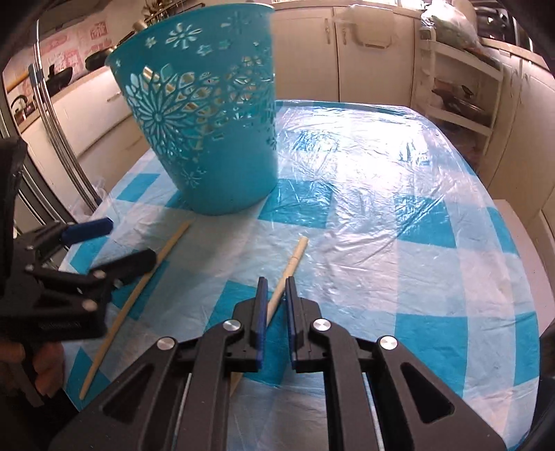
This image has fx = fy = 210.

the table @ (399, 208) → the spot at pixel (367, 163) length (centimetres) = 6.8
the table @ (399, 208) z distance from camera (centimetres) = 15.7
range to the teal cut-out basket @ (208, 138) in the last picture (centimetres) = 12.2
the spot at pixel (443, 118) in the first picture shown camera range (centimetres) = 54.9
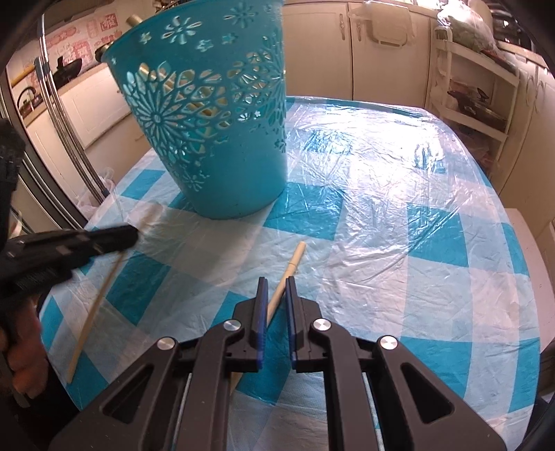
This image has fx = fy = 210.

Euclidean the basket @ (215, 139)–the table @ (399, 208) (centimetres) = 14.6
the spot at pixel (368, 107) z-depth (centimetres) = 27.7
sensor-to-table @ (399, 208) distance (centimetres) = 15.3
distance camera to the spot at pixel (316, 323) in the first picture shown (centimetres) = 7.7
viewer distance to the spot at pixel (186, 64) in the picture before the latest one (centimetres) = 7.9
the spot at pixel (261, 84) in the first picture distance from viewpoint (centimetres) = 11.5
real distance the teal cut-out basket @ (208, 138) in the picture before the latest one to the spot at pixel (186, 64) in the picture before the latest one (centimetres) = 5.2
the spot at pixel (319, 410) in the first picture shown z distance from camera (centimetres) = 7.8
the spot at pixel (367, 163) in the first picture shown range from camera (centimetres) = 20.0
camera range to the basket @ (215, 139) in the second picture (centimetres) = 11.3
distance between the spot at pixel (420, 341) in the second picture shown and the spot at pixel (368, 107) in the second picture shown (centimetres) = 32.9
